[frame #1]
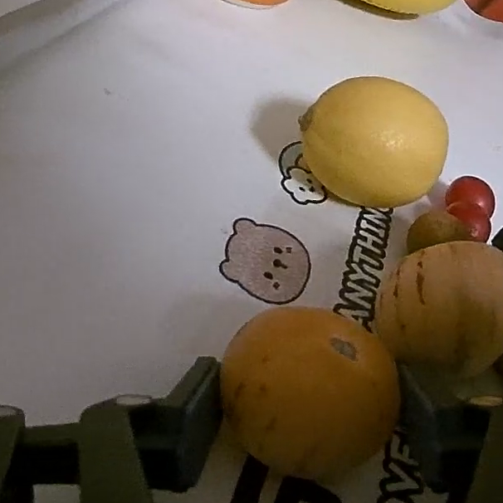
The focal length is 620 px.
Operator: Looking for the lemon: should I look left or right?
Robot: right
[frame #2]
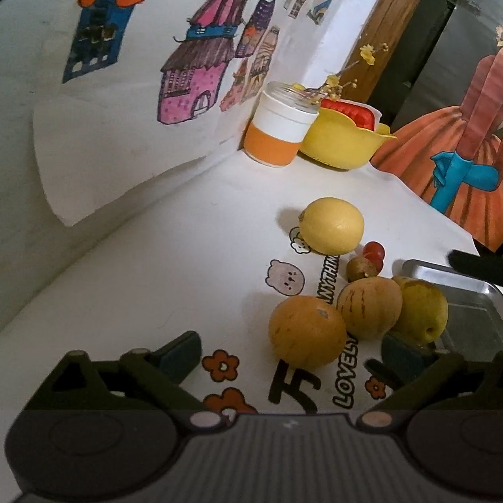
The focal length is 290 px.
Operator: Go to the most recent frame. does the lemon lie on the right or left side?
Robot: right
